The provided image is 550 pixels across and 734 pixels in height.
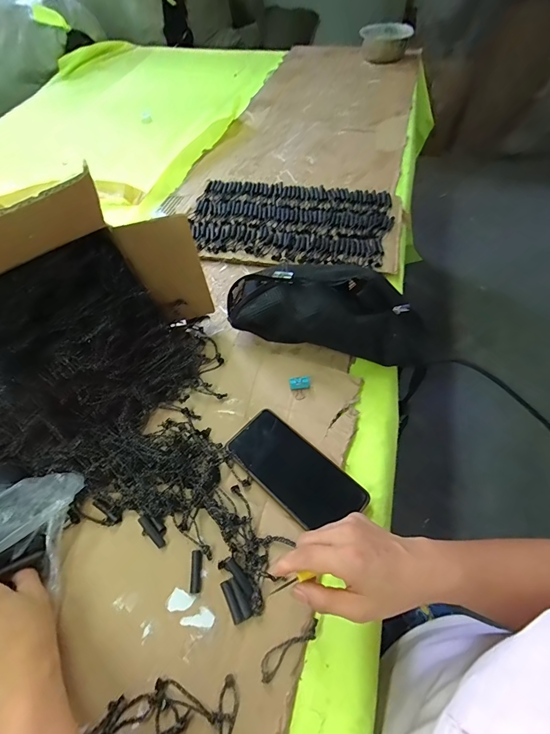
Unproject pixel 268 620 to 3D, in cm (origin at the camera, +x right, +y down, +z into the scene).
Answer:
(-0.6, 23.7, 32.5)

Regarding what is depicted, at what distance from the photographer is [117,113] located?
40.32 inches

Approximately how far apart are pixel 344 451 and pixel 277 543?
0.130m

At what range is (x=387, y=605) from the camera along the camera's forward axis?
0.262 meters

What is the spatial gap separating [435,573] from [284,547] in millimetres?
143

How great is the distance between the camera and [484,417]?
3.556 feet

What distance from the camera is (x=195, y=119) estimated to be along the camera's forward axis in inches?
38.70

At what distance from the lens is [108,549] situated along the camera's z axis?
36.1cm

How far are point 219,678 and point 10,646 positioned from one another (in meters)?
0.170

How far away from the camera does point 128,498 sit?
1.229 ft

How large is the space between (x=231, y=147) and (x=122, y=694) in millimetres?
1013

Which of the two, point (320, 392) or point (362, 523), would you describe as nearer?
point (362, 523)

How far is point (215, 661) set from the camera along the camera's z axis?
1.016 ft

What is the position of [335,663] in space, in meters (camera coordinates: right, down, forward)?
(0.055, 0.269, 0.315)

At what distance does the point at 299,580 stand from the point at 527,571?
19.5 centimetres

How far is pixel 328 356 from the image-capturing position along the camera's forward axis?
0.503 m

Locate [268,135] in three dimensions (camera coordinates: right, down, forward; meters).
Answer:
(-0.018, -0.607, 0.907)

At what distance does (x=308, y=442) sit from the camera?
1.352 ft

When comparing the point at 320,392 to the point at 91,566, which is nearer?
the point at 91,566

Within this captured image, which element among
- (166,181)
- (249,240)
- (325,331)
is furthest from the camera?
(166,181)

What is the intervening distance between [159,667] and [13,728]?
0.352 ft

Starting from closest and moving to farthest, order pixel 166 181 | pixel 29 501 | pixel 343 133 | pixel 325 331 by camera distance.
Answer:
pixel 29 501
pixel 325 331
pixel 166 181
pixel 343 133

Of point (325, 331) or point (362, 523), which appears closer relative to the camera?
point (362, 523)
